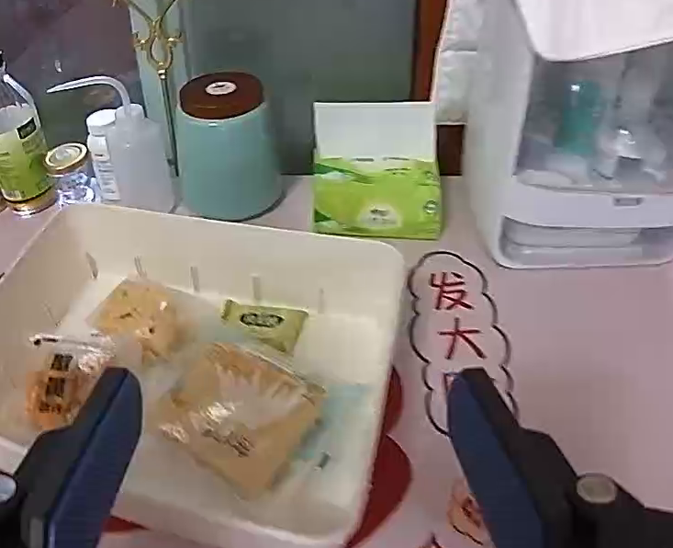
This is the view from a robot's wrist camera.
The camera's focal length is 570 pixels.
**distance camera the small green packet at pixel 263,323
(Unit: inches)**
around 18.4 in

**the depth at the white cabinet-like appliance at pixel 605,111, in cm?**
around 43.7 cm

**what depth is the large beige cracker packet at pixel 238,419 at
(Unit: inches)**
around 15.1 in

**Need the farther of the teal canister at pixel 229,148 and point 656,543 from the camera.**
the teal canister at pixel 229,148

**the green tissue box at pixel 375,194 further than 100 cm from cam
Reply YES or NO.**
NO

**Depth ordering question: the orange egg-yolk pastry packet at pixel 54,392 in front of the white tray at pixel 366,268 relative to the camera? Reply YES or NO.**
YES

